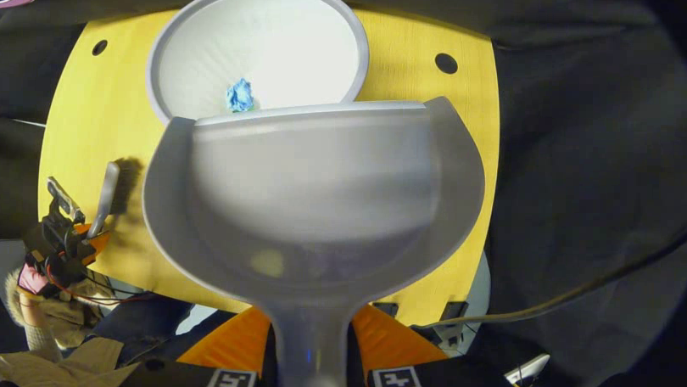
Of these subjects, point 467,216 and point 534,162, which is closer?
point 467,216

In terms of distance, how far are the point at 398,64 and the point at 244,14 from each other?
0.314 m

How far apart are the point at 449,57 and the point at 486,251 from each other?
3.106ft

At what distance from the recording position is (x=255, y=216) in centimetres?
15.5

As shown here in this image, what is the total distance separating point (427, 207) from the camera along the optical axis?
16.0 cm

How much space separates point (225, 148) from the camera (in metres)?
0.169

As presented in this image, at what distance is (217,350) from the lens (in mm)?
81

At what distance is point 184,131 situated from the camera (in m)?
0.166

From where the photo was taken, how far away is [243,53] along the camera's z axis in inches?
10.97

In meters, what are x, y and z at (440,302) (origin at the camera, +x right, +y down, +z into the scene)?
(0.216, 0.265, 0.519)

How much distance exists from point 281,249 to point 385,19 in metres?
0.570

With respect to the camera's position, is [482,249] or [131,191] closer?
[131,191]

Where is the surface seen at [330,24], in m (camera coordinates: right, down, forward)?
(-0.008, -0.215, 0.250)

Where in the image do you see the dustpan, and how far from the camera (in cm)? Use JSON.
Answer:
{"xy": [316, 204], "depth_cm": 15.9}

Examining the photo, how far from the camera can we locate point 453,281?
1.693 ft

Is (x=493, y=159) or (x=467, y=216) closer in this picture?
(x=467, y=216)

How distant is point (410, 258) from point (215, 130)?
0.159 m

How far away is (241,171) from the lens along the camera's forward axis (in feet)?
0.541
